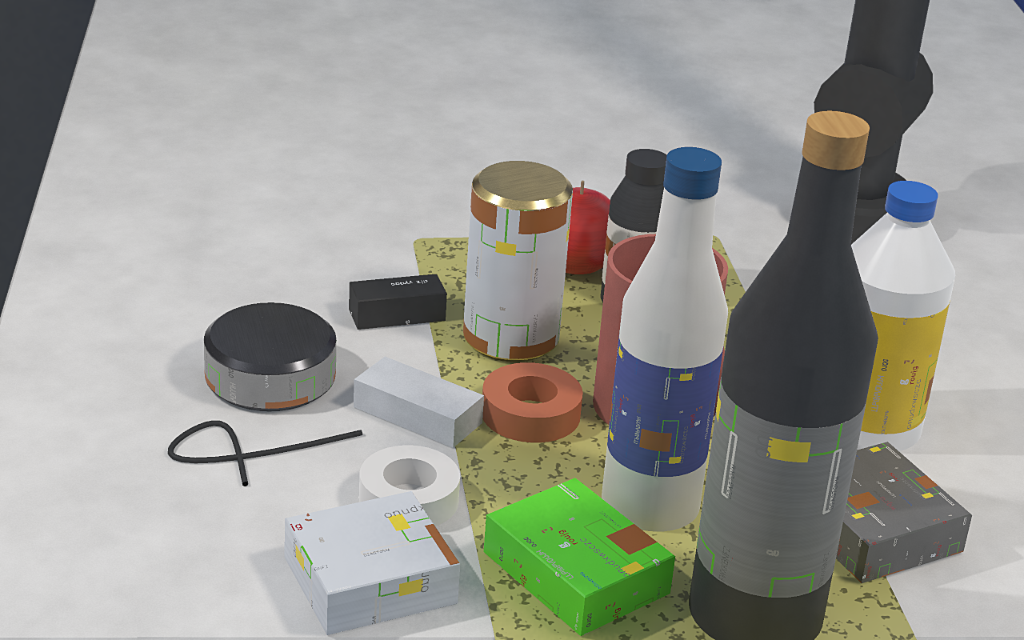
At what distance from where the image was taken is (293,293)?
1326 mm

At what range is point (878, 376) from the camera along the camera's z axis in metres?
1.173

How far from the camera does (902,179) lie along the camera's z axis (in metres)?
1.465

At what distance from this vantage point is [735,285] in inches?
54.14

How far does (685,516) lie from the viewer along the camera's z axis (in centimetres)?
111.7

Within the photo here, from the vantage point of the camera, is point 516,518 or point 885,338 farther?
point 885,338

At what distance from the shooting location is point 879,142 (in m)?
1.388

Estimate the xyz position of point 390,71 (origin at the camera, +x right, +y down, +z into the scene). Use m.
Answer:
(-0.108, -0.220, 1.665)

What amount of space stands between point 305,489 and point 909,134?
2.387 feet

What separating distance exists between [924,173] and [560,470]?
547mm

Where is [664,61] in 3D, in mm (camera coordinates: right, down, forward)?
(140, -237, 1725)

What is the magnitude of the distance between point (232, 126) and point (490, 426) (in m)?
0.473

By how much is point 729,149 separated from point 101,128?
518 millimetres

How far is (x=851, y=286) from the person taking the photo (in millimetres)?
933

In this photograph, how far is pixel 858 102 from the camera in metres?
1.383

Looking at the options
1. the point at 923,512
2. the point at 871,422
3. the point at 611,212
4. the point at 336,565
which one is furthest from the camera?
the point at 611,212

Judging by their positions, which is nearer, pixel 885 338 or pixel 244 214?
pixel 885 338
